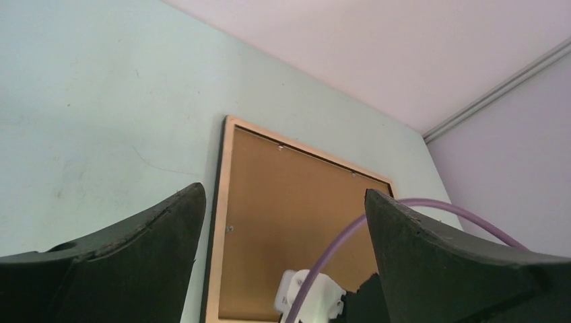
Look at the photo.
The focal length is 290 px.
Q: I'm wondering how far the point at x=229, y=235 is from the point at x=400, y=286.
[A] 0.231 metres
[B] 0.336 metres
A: [B]
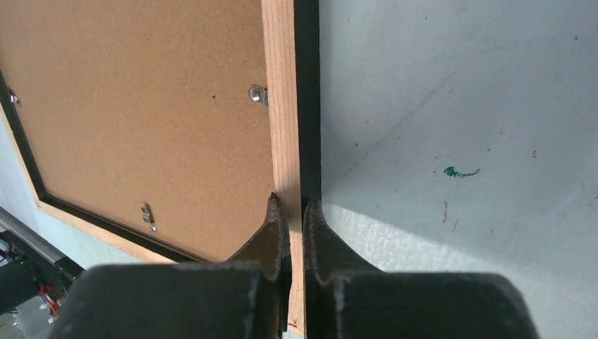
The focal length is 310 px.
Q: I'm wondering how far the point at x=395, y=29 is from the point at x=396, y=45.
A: 0.006 metres
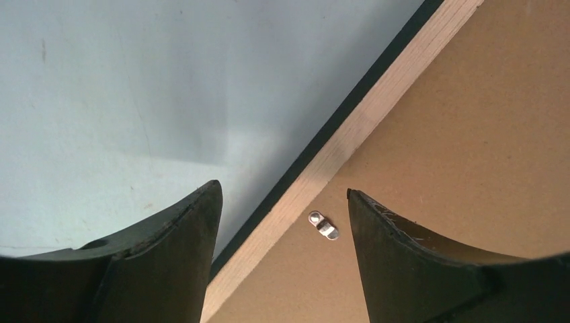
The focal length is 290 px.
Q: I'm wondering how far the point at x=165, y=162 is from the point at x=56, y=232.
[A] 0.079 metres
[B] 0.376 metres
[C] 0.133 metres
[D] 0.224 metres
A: [A]
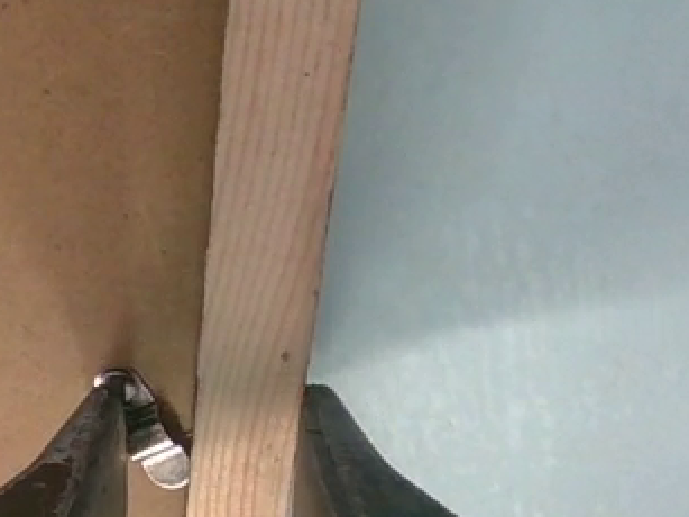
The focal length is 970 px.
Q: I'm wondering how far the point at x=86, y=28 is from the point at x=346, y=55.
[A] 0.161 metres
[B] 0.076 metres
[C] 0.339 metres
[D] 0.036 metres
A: [D]
